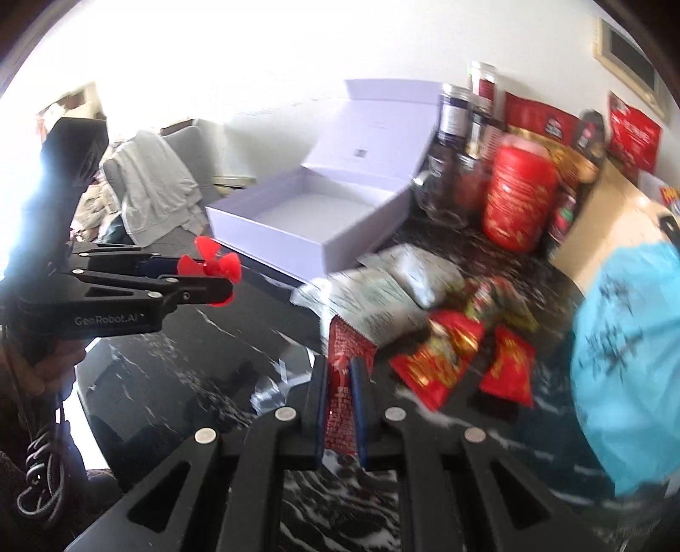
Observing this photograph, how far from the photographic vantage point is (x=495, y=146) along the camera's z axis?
1.071 ft

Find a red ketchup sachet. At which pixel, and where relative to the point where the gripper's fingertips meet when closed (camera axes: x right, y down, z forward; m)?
(342, 382), offset (0.001, 0.004, -0.015)

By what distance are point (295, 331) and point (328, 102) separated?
0.67 meters

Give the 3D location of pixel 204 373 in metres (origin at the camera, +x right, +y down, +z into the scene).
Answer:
(-0.119, 0.072, 0.204)

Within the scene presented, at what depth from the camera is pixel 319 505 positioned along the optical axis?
12.9 cm

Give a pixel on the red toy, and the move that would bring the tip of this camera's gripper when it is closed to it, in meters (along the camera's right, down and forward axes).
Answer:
(211, 263), offset (-0.094, -0.058, 0.046)

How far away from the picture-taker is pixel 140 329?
98 mm

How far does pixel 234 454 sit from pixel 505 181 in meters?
0.41

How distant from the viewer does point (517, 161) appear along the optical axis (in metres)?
0.26

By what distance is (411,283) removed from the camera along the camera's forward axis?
234 mm

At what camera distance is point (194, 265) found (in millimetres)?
169

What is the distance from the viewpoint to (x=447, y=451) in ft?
0.21

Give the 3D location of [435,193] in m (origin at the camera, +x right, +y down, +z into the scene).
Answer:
(0.149, -0.154, 0.363)

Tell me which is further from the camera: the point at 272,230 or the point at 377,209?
the point at 377,209

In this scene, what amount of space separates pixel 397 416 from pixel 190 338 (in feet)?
0.76

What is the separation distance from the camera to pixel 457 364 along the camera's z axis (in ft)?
0.61

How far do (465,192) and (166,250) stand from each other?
0.88m

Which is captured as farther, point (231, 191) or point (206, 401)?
point (231, 191)

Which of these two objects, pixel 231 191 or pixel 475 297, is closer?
pixel 475 297
